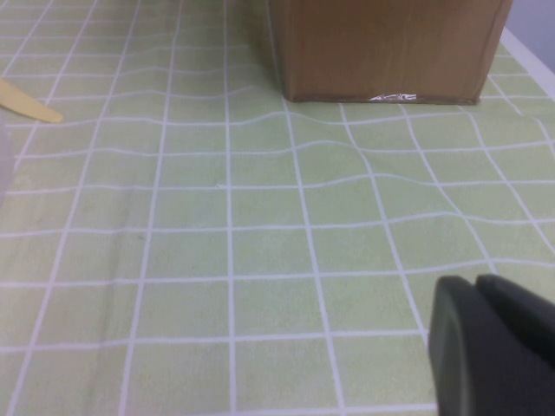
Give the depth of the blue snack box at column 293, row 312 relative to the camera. I can't answer that: there isn't a blue snack box in the photo.
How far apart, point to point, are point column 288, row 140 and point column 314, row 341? 18.1 centimetres.
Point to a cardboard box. column 386, row 48
